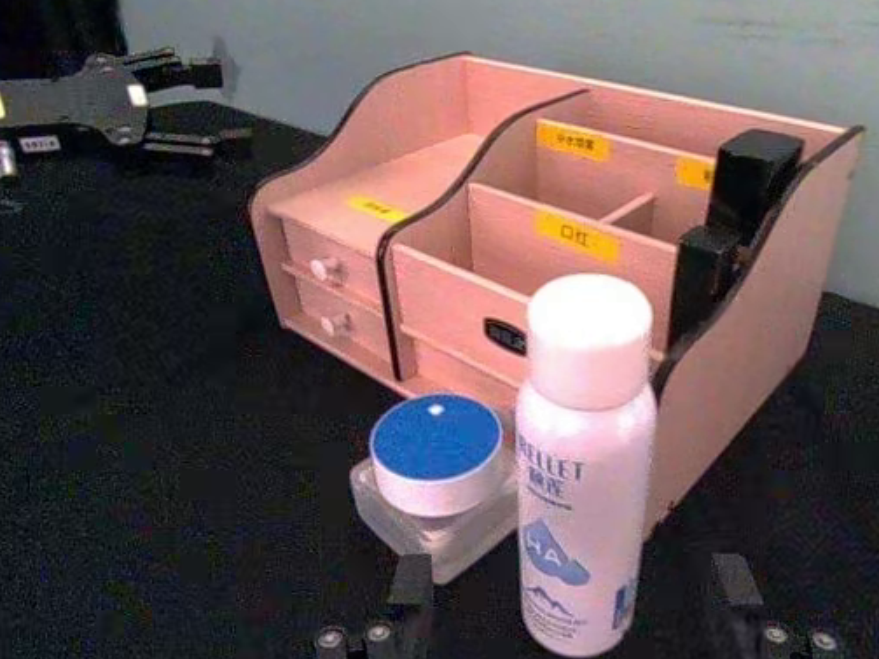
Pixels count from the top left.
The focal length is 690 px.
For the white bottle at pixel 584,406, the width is 4 centimeters.
